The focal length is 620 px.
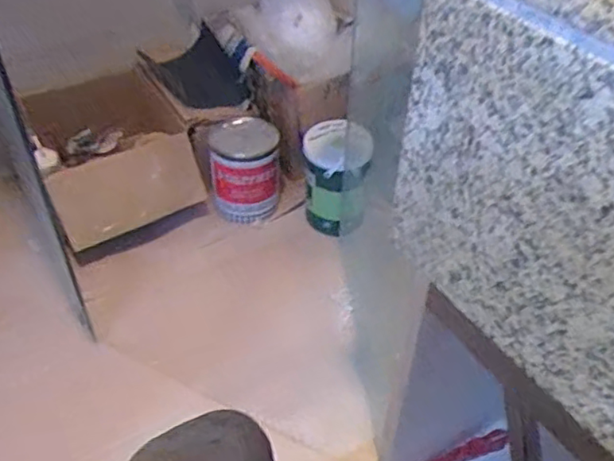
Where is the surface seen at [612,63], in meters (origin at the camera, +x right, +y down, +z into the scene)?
(0.147, -0.081, 0.299)

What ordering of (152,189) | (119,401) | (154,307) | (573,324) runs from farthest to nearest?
(152,189) → (154,307) → (119,401) → (573,324)

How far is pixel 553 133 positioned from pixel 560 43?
5.0 centimetres

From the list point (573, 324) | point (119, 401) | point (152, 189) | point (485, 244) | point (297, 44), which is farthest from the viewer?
point (297, 44)

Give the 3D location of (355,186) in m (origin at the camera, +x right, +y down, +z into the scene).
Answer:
(0.118, -0.107, 1.502)

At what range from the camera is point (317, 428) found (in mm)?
1192

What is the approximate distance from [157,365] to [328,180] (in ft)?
1.920

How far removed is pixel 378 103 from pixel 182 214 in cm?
55.9

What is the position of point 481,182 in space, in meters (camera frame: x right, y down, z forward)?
(0.116, -0.032, 0.412)

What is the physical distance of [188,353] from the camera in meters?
1.348

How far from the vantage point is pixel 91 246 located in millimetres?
1503

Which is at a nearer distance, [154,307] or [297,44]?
[154,307]

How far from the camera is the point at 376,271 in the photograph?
1400 millimetres

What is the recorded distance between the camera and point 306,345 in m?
1.353

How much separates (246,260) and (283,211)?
0.528 feet

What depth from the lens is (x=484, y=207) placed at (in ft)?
1.375

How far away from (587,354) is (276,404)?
3.055 ft

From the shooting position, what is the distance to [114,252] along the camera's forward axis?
1525mm

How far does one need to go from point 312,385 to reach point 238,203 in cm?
52.6

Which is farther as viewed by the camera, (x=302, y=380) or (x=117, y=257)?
(x=117, y=257)

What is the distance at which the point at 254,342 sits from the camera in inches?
53.98

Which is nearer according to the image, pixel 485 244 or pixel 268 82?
pixel 485 244

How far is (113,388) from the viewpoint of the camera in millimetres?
1268
